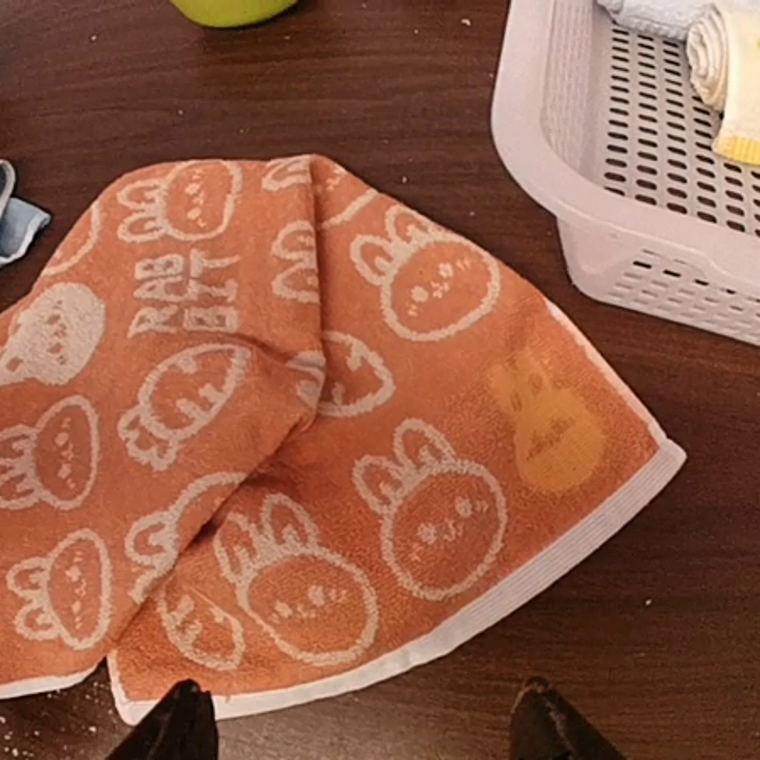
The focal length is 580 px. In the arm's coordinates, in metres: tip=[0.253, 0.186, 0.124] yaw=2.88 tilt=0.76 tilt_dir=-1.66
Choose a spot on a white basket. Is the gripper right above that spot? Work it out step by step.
White basket: pixel (754, 254)
Spot straight below the gripper: (408, 653)
Error right in the picture: about 0.100 m
Error up in the picture: about 0.092 m
Picture right, in the arm's axes = (cos(yaw), sin(yaw)) = (cos(2.88), sin(2.88)) = (-0.966, 0.259)
Picture up, in the arm's axes = (-sin(yaw), cos(yaw)) = (-0.259, -0.966)
Move = error right * picture right + error up * picture up = 0.100 * (-0.966, 0.259) + 0.092 * (-0.259, -0.966) = (-0.120, -0.063) m
Target = tip + move = (0.253, 0.186) + (-0.120, -0.063) = (0.133, 0.123) m
Length of the move = sqrt((-0.120)^2 + (-0.063)^2) = 0.136 m
Lined up (within 0.02 m)? 0.136 >= 0.02, so no
